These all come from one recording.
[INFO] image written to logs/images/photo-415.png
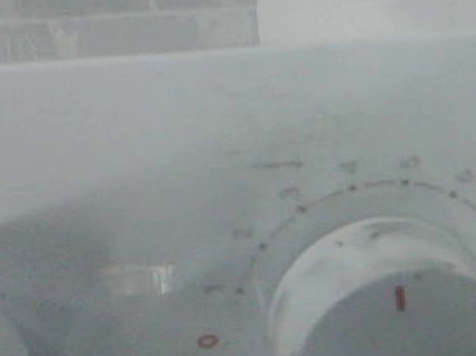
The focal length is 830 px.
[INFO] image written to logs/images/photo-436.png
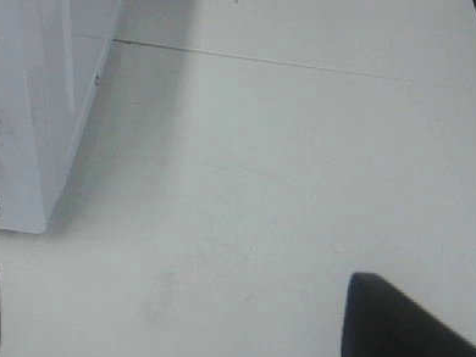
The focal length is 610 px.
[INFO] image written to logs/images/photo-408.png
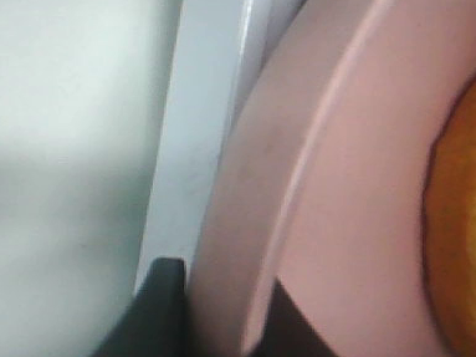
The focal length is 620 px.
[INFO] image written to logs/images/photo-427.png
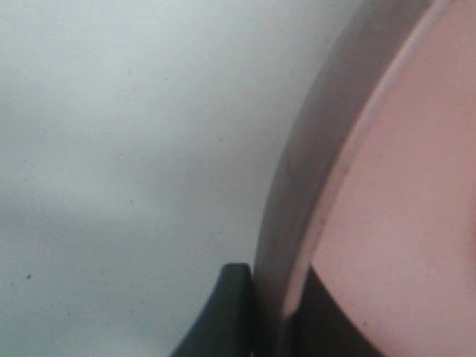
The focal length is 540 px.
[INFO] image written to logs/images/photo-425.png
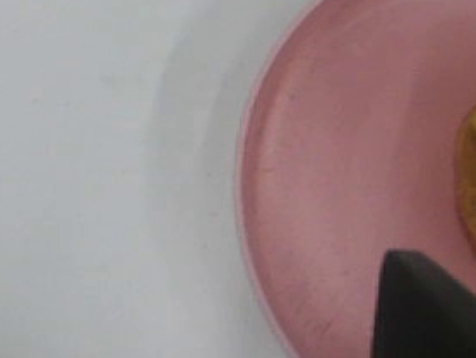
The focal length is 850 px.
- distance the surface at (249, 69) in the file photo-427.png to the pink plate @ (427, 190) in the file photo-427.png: 9.1 cm
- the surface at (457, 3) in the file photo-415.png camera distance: 14.4 cm
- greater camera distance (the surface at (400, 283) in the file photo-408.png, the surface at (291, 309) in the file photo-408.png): the surface at (400, 283) in the file photo-408.png
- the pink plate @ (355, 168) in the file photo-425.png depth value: 34.0 cm
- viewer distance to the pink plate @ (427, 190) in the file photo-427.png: 13.2 cm
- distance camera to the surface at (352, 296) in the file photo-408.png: 14.6 cm
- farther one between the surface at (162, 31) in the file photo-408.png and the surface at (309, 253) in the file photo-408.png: the surface at (162, 31) in the file photo-408.png
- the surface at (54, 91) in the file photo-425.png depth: 34.0 cm
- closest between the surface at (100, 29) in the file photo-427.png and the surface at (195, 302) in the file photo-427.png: the surface at (100, 29) in the file photo-427.png
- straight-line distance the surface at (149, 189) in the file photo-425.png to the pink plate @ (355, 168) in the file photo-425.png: 8.1 cm
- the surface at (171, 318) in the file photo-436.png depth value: 39.9 cm
